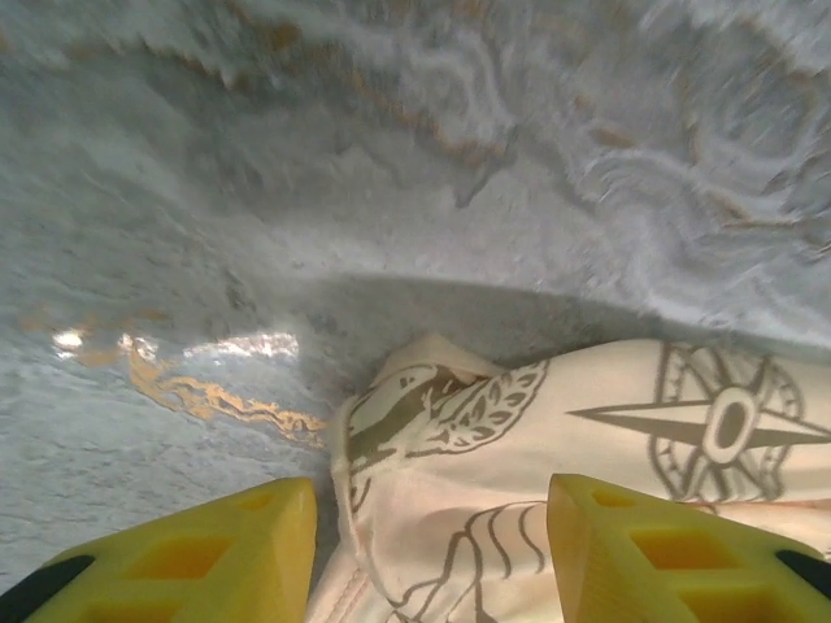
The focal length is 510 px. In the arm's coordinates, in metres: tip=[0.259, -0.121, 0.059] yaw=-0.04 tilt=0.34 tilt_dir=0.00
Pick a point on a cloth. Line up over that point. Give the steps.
Cloth: at (448, 451)
Spot straight below the gripper: (398, 437)
Error right in the picture ≈ 0.011 m
Error up in the picture ≈ -0.007 m
Picture right, in the arm's axes = (cos(yaw), sin(yaw)) = (cos(-0.04), sin(-0.04)) = (0.999, -0.040)
Picture up, in the arm's axes = (-sin(yaw), cos(yaw)) = (0.040, 0.999)
Move = error right × picture right + error up × picture up = 0.011 × (0.999, -0.040) + (-0.007) × (0.040, 0.999) = (0.011, -0.007) m
Goal = tip + move = (0.259, -0.121) + (0.011, -0.007) = (0.270, -0.128) m
Distance to move = √(0.011² + (-0.007)²) = 0.013 m
Lined up before the move (within 0.02 m)? 0.013 < 0.02, so yes
